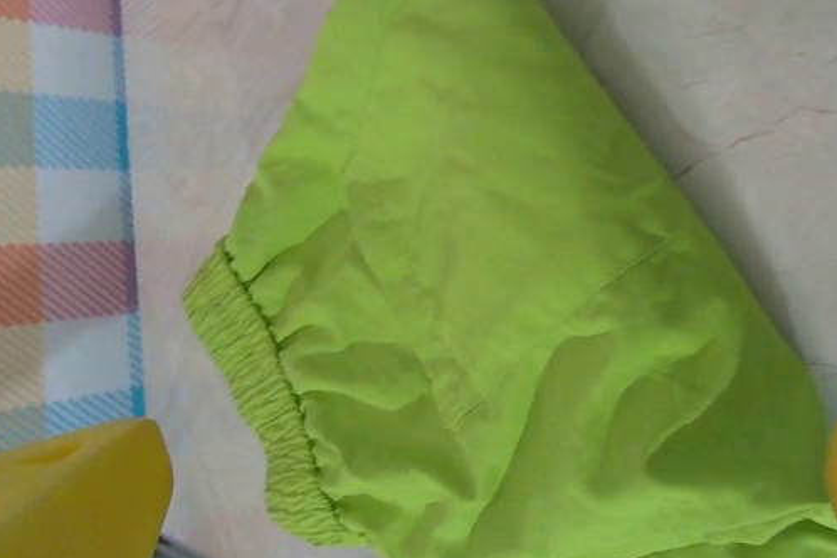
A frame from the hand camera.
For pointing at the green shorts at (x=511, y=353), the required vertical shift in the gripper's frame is down.
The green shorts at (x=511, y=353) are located 14.5 cm from the end effector's fingertips.
